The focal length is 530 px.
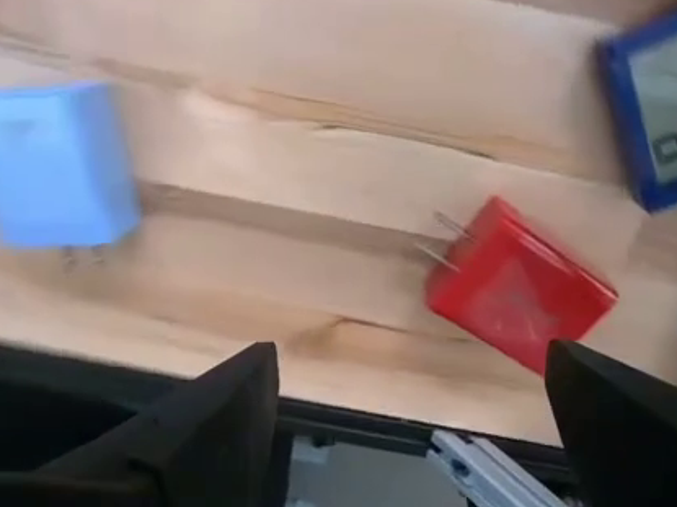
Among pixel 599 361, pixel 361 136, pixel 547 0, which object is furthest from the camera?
pixel 361 136

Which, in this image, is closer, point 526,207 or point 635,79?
point 635,79

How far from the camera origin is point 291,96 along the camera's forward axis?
199mm

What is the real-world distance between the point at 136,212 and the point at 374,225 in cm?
9.8

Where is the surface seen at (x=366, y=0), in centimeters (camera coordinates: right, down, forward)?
(1.0, -8.6, 18.2)

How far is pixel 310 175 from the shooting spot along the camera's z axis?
0.211m

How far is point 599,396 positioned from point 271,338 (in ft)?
0.591

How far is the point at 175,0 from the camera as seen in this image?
0.190 meters

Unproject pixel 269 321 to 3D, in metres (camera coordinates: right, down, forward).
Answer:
(-0.031, 0.031, 0.243)

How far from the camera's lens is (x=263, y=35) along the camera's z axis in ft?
0.628

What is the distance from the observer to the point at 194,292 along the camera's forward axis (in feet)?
0.789

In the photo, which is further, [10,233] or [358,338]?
[358,338]

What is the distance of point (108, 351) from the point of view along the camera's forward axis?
0.856 ft

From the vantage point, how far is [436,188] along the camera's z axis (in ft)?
0.679

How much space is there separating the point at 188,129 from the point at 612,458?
183mm

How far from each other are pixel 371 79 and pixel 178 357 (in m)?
0.158

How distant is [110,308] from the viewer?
0.819 feet
